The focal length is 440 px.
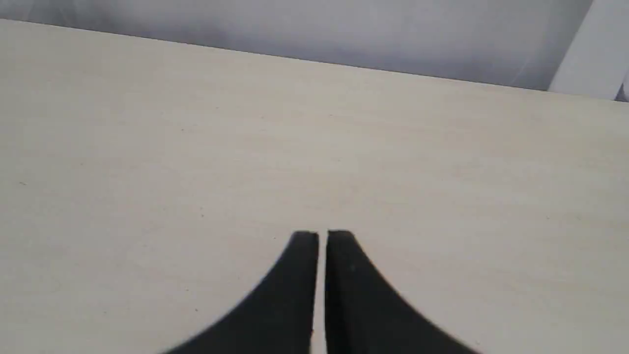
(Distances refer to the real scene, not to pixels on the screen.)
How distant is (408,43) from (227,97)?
30.7 centimetres

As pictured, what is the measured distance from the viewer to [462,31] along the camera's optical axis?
666mm

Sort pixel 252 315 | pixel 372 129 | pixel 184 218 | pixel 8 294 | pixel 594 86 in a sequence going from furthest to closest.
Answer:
pixel 594 86 → pixel 372 129 → pixel 184 218 → pixel 8 294 → pixel 252 315

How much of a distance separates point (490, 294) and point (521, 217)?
0.360 ft

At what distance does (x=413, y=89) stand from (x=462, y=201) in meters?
0.251

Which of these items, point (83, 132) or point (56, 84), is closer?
point (83, 132)

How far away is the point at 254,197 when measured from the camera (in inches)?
15.62

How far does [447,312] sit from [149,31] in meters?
0.632

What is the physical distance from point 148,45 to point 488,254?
0.550 meters

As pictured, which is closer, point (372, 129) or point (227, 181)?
point (227, 181)

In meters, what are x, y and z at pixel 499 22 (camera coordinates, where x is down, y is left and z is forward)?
(-0.213, -0.273, 0.654)

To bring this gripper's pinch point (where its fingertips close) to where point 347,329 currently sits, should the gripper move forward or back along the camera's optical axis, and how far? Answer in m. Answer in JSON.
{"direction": "back", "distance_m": 0.049}

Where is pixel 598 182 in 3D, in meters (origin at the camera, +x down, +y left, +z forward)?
(0.017, -0.303, 0.473)

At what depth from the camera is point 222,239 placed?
35.1 cm

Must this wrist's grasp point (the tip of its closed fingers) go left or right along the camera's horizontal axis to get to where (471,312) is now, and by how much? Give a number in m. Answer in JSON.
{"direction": "right", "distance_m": 0.110}

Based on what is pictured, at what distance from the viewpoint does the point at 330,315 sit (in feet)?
0.325

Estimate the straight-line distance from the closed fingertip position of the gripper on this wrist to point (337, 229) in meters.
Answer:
0.254

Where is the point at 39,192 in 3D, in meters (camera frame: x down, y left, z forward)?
(0.022, 0.233, 0.374)

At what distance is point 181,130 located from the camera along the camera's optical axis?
18.77 inches

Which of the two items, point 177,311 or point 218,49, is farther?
point 218,49

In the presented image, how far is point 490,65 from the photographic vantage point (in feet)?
2.267

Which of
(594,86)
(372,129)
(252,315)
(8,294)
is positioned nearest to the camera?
(252,315)

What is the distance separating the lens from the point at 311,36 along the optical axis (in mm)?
696

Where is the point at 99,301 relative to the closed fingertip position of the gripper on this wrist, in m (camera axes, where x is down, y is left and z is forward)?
(0.063, 0.145, 0.173)

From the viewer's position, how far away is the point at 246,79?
59.9cm

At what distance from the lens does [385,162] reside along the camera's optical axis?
464 mm

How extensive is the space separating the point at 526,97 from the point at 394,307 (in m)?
0.650
